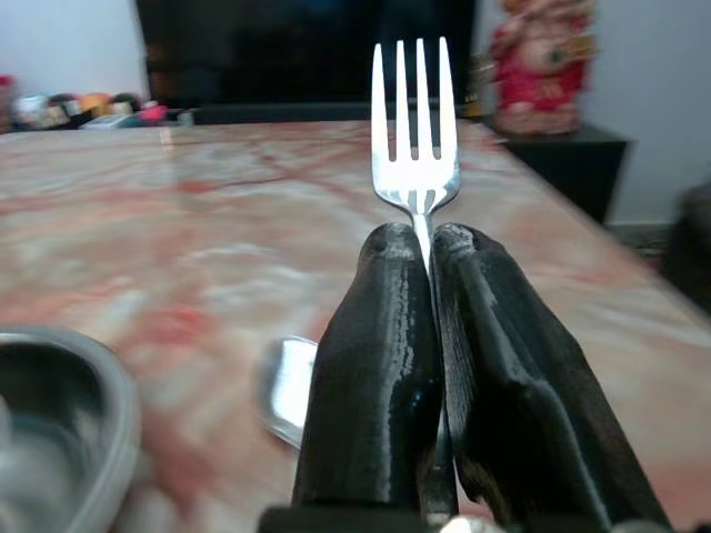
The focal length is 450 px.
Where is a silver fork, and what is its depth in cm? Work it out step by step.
Position in the image: (418, 185)
Edge pixels: (372, 164), (456, 156)
Apparent size = √((456 − 372)² + (164 − 156)²) = 84 px
Real size ≈ 2.4 cm
Depth = focal length × real size / apparent size = 450 × 2.4 / 84 = 12.9 cm
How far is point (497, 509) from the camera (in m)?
0.064
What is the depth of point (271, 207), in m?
0.458
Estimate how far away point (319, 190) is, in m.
0.498
